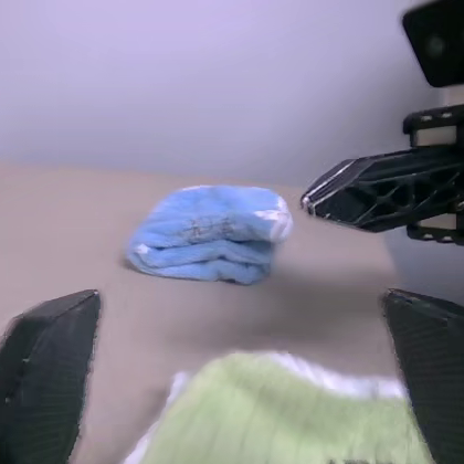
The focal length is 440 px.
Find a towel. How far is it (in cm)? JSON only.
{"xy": [208, 232], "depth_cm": 38.5}
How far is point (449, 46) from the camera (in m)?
0.191
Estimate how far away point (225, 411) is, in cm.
22.0
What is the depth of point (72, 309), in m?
0.086
